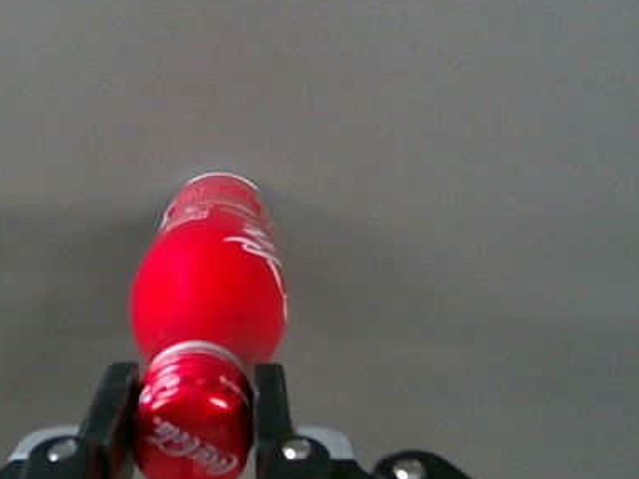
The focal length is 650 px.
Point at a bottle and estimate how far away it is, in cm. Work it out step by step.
Pixel: (210, 293)
Edge pixels: (135, 334), (282, 334)
Span in pixels = 282 − 135 = 147 px
True span ≈ 4.2 cm
Depth = focal length × true span ÷ span in pixels = 650 × 4.2 ÷ 147 = 18.6 cm
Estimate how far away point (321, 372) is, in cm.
32.7
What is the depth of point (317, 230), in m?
0.315
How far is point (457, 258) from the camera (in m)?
0.316
